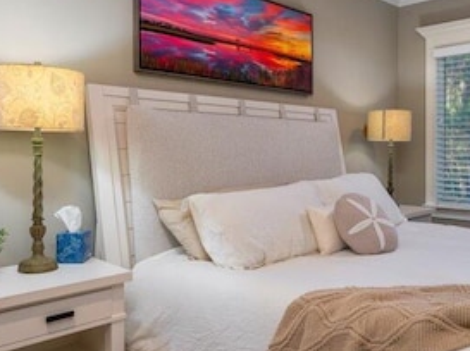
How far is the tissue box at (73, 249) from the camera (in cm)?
207.0
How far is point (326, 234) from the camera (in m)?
2.391
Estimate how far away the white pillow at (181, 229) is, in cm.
231.6
